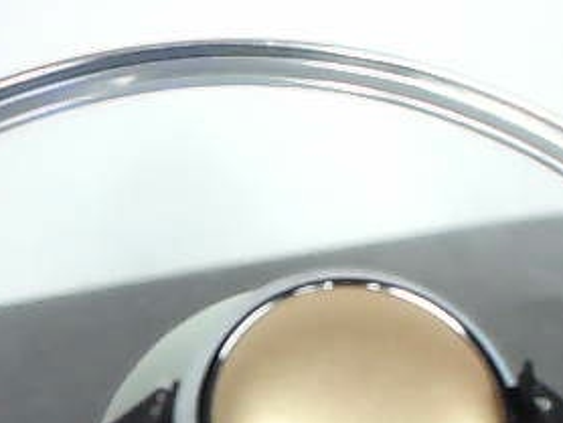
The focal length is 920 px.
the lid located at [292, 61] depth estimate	26.1 centimetres.
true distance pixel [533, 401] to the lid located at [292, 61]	16.2 centimetres.
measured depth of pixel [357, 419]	9.9 centimetres.
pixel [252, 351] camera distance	10.4 centimetres.
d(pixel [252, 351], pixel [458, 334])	2.5 centimetres.
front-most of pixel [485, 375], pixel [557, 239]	Pixel [485, 375].
